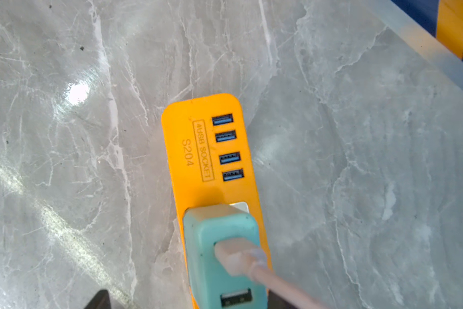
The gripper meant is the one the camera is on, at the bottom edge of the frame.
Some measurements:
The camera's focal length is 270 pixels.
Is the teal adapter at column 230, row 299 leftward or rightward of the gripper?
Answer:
Right
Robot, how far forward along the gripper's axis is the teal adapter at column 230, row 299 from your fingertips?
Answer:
Around 0.011 metres
